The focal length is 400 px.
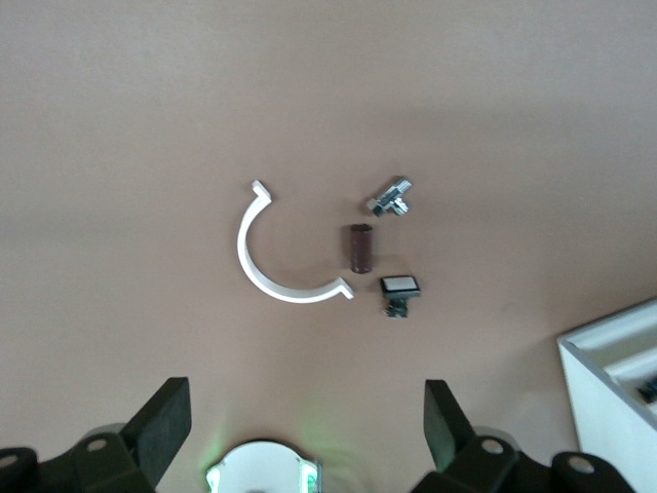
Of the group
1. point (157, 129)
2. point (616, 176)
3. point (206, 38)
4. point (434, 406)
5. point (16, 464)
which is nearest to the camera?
point (16, 464)

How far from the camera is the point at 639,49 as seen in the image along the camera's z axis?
0.469m

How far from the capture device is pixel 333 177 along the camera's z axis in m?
0.500

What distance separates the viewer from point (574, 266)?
0.586 m

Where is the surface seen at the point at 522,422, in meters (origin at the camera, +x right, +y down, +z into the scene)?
(0.342, 0.308, 0.708)

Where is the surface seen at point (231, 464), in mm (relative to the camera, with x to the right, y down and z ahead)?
(-164, 349, 645)

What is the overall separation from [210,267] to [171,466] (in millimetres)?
395

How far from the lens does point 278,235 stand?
526 mm

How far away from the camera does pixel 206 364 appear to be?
23.62 inches

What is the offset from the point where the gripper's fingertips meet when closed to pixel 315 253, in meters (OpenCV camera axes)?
(-0.011, -0.059, 0.376)

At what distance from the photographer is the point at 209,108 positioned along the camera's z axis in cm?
45.5

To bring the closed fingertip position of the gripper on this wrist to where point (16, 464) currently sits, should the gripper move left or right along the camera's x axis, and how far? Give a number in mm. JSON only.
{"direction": "left", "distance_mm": 70}

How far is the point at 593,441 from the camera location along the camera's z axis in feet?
2.136

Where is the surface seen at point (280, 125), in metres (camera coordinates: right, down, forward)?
(-0.060, -0.148, 0.470)

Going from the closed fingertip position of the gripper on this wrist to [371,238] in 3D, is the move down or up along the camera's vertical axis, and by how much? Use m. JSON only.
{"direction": "up", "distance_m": 0.078}

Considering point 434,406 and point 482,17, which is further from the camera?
point 482,17

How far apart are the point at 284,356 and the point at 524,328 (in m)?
0.377

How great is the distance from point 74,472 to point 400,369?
579mm

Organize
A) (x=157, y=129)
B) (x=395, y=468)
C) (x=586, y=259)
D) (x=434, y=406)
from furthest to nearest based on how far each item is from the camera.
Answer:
(x=395, y=468) → (x=586, y=259) → (x=157, y=129) → (x=434, y=406)

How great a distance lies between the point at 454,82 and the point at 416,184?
12.7cm

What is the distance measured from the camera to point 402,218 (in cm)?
53.0

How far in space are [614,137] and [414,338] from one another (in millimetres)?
383

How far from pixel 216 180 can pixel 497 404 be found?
23.18 inches

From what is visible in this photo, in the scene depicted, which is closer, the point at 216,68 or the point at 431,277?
the point at 216,68

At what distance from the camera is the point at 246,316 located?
57.2cm

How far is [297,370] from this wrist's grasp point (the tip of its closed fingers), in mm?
473

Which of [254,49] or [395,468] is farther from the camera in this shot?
[395,468]
